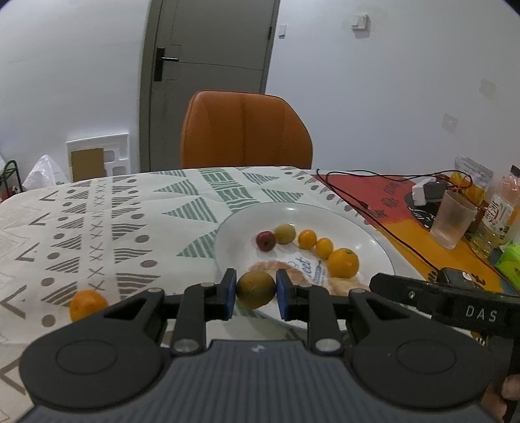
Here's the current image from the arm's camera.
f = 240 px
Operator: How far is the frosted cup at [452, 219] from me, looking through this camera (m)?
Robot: 0.349 metres.
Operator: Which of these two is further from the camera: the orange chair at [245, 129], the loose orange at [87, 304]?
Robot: The orange chair.
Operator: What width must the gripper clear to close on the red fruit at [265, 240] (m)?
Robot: 0.023 metres.
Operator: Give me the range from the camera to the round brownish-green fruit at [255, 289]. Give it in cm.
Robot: 12.9 centimetres.
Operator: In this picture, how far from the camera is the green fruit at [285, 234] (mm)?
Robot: 297 millimetres.
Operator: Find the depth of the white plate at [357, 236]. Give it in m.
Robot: 0.300 metres.
